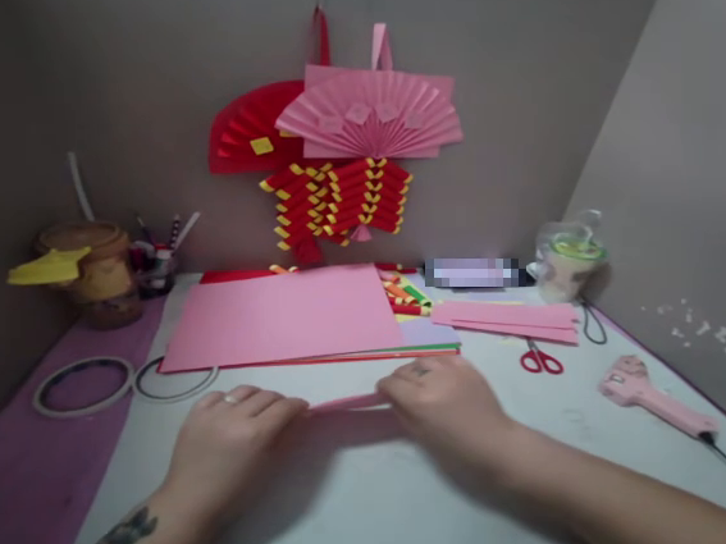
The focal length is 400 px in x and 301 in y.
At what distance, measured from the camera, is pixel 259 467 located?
1.088 feet

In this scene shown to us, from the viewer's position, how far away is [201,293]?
63.0cm

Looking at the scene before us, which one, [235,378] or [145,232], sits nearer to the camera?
[235,378]

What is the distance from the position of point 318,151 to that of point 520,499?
51.7cm

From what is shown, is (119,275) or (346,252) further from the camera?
(346,252)

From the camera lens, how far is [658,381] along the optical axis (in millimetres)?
515

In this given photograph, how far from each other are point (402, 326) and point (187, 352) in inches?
10.99

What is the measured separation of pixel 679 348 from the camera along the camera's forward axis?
521 millimetres

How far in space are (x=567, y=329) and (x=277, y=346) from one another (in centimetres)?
42.2

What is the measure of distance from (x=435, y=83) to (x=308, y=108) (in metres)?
0.183

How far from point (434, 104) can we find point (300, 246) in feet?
1.145

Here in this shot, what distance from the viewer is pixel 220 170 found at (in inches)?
20.33

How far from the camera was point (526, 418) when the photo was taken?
462 millimetres

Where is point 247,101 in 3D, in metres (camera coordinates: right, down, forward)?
(-0.140, -0.277, 0.467)

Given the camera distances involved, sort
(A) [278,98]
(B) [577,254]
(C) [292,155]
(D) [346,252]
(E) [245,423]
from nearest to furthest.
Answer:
(E) [245,423] → (A) [278,98] → (C) [292,155] → (B) [577,254] → (D) [346,252]

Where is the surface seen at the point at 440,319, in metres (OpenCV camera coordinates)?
(0.115, 0.091, 0.607)

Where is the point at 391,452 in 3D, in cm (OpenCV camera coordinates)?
(2.9, 22.6, 41.3)

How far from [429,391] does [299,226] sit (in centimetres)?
39.0

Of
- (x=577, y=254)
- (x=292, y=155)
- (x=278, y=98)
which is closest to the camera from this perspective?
(x=278, y=98)

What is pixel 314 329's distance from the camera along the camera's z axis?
0.565 meters

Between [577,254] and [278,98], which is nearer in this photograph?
[278,98]

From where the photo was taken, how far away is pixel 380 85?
48.7cm

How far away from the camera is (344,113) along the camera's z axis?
0.496 m
